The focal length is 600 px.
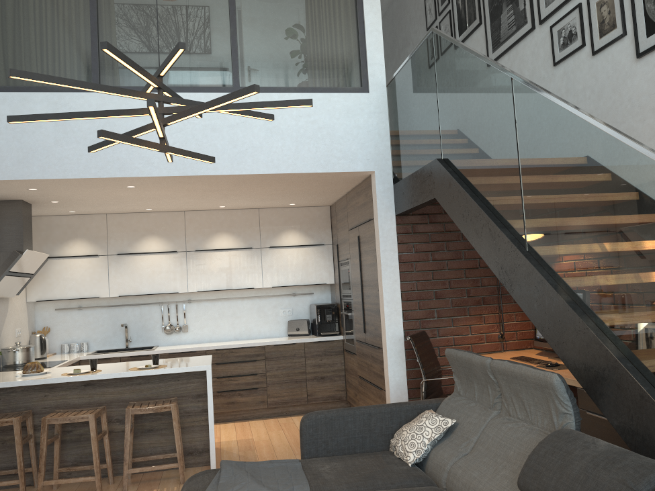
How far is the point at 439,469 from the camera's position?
3176 mm

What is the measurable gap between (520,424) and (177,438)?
2719 millimetres

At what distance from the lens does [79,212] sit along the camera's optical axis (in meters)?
6.56

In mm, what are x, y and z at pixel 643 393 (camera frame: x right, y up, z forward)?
(1191, -556, 2241)

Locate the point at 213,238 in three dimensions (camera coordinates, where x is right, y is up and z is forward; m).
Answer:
(-1.32, 0.09, 6.95)

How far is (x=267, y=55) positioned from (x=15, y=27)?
2030 millimetres

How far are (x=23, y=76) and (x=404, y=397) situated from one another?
3.96 metres

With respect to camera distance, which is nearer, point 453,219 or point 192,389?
point 453,219

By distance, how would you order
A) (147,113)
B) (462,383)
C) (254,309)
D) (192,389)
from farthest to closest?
(254,309) → (192,389) → (462,383) → (147,113)

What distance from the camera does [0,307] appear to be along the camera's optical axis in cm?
575

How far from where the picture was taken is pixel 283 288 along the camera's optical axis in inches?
290

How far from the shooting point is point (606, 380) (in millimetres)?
2453

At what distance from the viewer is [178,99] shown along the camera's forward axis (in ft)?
7.86

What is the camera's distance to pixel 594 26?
427 centimetres

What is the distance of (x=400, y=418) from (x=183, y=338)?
402 cm

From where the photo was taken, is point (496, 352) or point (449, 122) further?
point (496, 352)

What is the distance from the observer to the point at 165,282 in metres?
6.81

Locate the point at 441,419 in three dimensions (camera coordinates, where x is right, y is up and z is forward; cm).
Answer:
(66, -100, 343)

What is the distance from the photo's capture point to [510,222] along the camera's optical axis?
3270mm

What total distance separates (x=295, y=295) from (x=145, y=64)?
3426mm

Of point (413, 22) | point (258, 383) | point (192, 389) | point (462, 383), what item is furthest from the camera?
point (413, 22)

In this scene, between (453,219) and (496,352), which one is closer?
(453,219)

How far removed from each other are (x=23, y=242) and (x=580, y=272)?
16.0 feet
